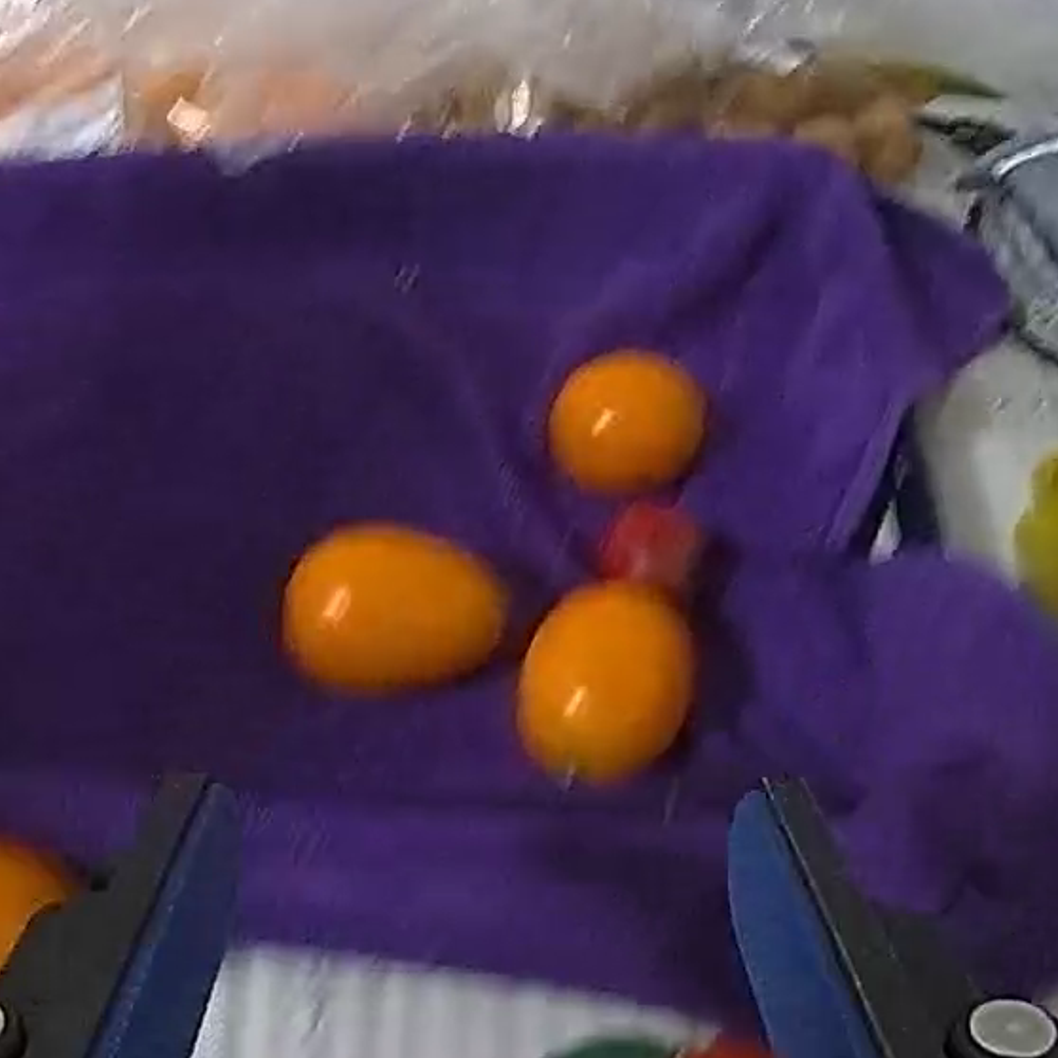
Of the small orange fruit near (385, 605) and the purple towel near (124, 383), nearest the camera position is the small orange fruit.
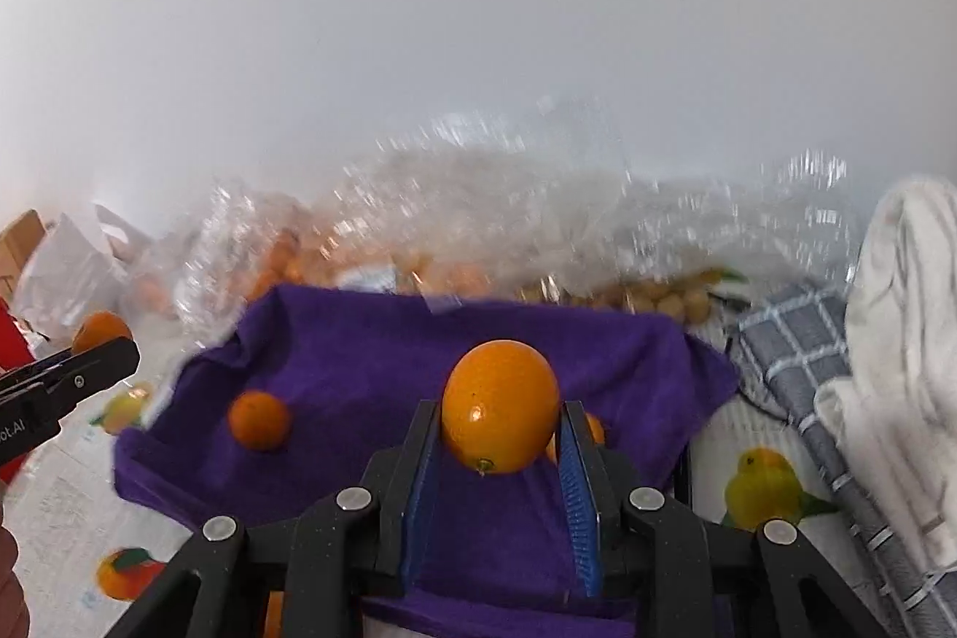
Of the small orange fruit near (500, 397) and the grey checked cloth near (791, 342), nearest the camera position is the small orange fruit.
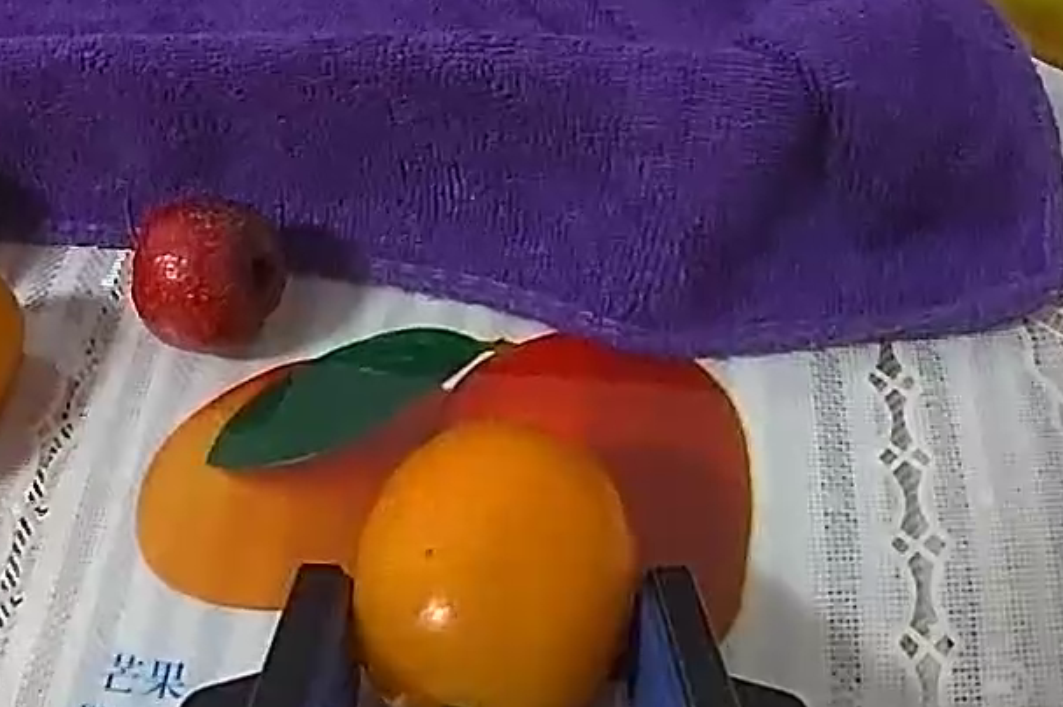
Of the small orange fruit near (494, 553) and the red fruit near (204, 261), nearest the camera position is the small orange fruit.
